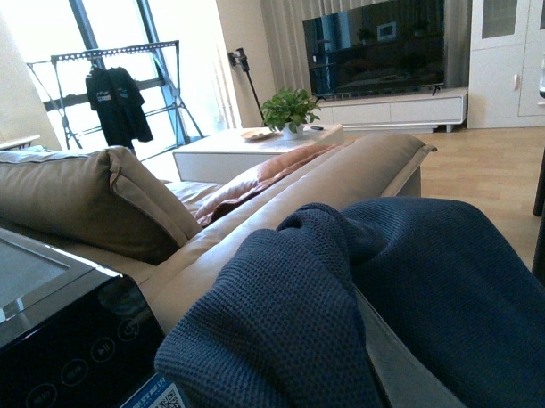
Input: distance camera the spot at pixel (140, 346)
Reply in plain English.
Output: Its depth is about 0.297 m.
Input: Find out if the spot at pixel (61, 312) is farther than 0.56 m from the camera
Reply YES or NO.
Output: NO
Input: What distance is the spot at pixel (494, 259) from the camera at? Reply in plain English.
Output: It's 0.109 m away.
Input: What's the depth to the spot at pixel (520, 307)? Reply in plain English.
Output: Looks like 0.104 m.
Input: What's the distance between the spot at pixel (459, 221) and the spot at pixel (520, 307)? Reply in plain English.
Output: Approximately 0.030 m.
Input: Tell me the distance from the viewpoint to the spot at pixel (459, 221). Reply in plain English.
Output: Estimated at 0.111 m.
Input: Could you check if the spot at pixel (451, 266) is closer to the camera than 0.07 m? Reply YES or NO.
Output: NO
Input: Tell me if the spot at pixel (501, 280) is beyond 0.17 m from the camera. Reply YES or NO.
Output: NO
